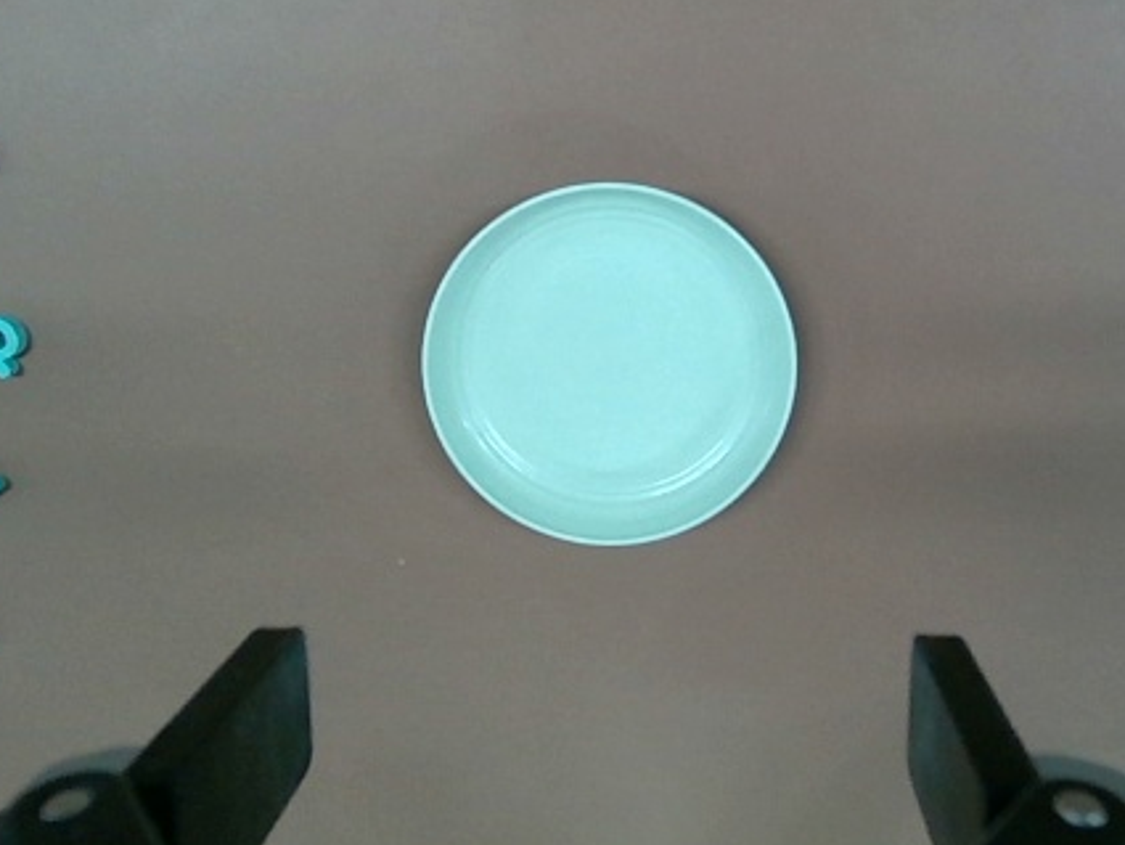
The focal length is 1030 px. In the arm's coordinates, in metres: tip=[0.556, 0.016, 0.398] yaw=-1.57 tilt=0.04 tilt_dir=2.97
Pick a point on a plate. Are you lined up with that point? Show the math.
Plate: pixel (607, 345)
Where the gripper would land: (664, 280)
Gap right in the picture ~ -0.032 m
Gap up in the picture ~ -0.036 m
Picture right, in the arm's axes = (cos(yaw), sin(yaw)) = (cos(-1.57), sin(-1.57)) = (0.001, -1.000)
Picture up, in the arm's axes = (-sin(yaw), cos(yaw)) = (1.000, 0.001)
Move = gap right * picture right + gap up * picture up = -0.032 * (0.001, -1.000) + (-0.036) * (1.000, 0.001) = (-0.036, 0.032) m
Goal = tip + move = (0.556, 0.016) + (-0.036, 0.032) = (0.520, 0.048) m
Distance to move = sqrt((-0.036)**2 + 0.032**2) = 0.048 m
Lined up (within 0.02 m)? 0.048 >= 0.02, so no
